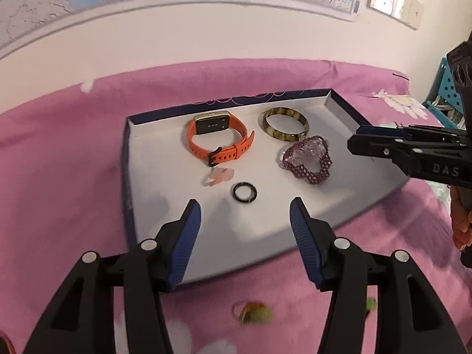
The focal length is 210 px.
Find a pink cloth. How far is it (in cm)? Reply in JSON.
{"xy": [76, 154], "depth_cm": 20.8}
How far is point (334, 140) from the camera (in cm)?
26.8
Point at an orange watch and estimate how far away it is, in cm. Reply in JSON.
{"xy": [207, 123], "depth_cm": 23.9}
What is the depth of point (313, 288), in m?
0.138
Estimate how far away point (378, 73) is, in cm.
43.2
